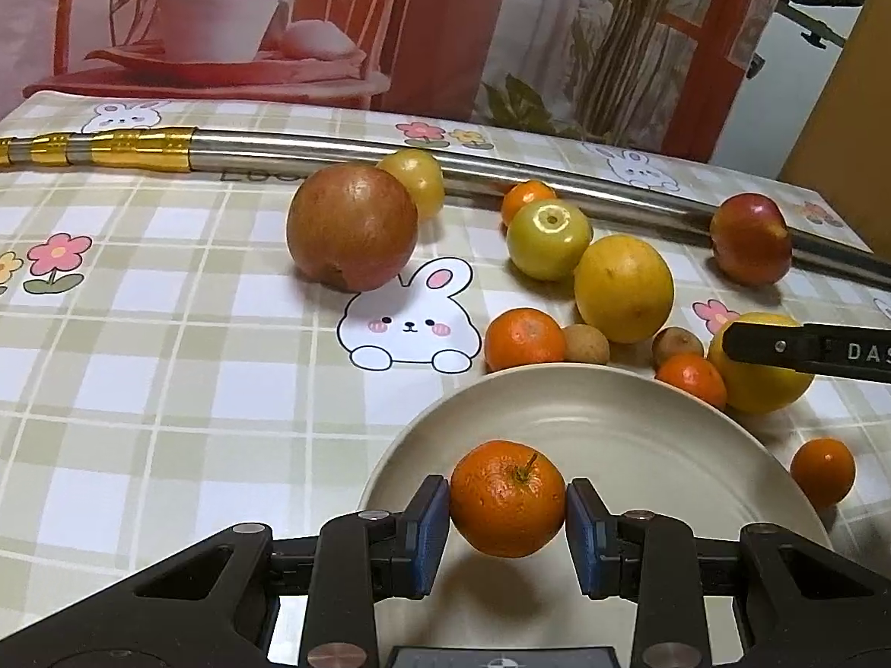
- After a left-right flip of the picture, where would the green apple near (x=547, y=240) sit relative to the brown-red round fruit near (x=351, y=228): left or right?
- Left.
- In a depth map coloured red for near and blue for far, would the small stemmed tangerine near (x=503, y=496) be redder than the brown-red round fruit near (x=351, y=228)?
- Yes.
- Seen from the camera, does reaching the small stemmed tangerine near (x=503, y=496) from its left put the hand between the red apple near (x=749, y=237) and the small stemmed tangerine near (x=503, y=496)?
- No.
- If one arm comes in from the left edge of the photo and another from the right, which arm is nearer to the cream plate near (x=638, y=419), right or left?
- Right.
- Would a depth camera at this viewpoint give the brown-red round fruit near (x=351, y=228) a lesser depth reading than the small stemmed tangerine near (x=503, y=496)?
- No.
